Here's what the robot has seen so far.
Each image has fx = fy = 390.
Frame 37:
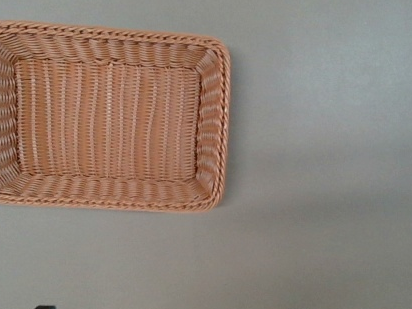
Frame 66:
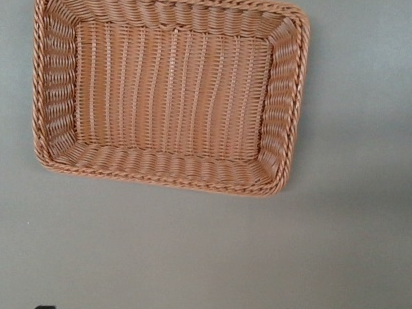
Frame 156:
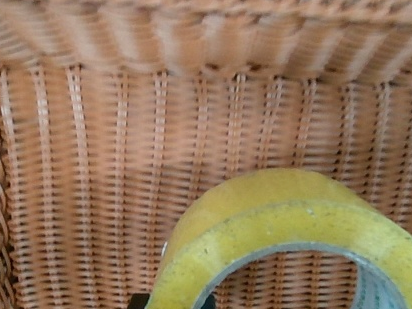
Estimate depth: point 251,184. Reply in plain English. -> Its depth is about 14.7 cm.
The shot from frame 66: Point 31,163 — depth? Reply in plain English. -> That's 58.2 cm.
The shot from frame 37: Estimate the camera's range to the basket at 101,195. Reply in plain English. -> Close to 56.3 cm.
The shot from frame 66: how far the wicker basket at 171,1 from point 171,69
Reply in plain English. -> 9.4 cm
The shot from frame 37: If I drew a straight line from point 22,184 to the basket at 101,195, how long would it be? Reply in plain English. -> Straight line: 12.0 cm.
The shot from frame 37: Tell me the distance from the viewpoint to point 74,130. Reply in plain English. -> Maybe 58.8 cm.
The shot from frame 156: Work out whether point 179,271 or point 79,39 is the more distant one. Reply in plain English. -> That would be point 79,39.
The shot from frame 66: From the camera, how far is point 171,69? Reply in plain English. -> Its depth is about 55.5 cm.
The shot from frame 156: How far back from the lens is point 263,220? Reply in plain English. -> It's 12.2 cm away.
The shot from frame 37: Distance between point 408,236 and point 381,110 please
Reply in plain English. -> Straight line: 22.1 cm.
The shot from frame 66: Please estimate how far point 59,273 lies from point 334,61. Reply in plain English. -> It's about 52.8 cm.
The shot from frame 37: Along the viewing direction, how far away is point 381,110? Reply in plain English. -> 63.6 cm, roughly.
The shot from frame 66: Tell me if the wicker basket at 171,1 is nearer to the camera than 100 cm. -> yes
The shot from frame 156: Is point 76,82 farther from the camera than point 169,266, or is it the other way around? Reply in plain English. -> Point 76,82.
